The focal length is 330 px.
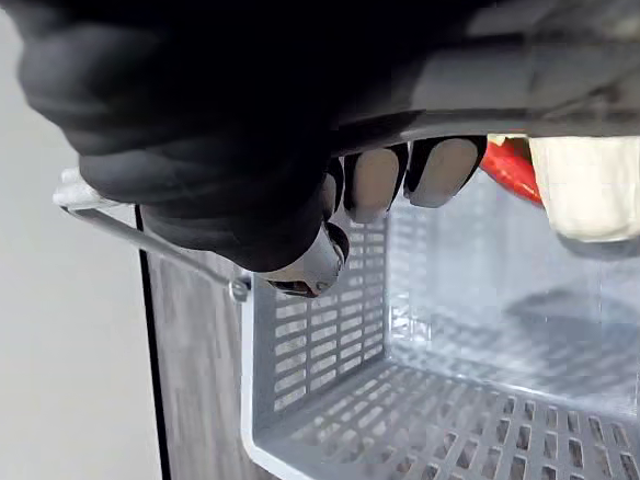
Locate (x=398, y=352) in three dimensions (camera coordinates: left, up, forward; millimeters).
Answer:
(-85, -122, 363)

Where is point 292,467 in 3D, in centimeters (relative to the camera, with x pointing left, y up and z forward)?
(2.0, -16.4, 23.7)

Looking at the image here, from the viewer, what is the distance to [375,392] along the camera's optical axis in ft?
1.020

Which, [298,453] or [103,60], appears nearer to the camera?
[103,60]

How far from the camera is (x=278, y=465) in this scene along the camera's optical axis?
0.244 metres

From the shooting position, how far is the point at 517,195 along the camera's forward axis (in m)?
0.316

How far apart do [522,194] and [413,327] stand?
0.163 m

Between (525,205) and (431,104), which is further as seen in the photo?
(525,205)

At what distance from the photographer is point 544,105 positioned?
2.59 inches

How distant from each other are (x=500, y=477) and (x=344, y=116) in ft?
0.856

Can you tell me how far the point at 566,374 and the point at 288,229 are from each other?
322 millimetres

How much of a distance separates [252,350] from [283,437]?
0.246 ft

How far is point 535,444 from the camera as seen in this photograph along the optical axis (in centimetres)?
24.0

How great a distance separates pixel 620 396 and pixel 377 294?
8.31 inches

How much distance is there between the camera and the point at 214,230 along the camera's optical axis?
6.9 cm

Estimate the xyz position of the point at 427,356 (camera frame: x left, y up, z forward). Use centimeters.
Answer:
(-11.1, -12.1, 34.5)

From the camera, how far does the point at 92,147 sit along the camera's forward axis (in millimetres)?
52

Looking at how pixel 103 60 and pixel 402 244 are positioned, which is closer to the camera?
pixel 103 60

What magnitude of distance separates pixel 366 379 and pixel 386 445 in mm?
84

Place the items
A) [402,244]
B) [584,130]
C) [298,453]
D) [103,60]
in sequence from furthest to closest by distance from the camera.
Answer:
[402,244] > [298,453] > [584,130] > [103,60]

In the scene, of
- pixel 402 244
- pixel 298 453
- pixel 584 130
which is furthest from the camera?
pixel 402 244

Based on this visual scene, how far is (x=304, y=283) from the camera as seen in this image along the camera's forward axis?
0.329 feet

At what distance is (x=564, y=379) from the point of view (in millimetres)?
284
